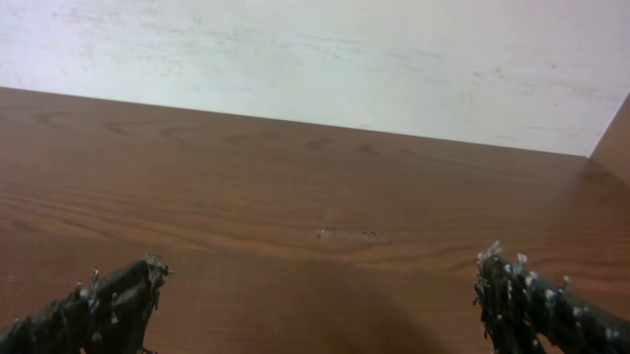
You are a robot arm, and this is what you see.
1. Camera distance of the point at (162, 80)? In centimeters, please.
The camera is 58.4 centimeters from the point at (162, 80).
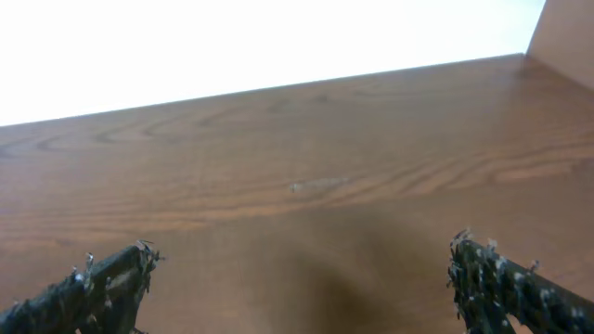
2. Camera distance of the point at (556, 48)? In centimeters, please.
The camera is 57.9 centimeters from the point at (556, 48).
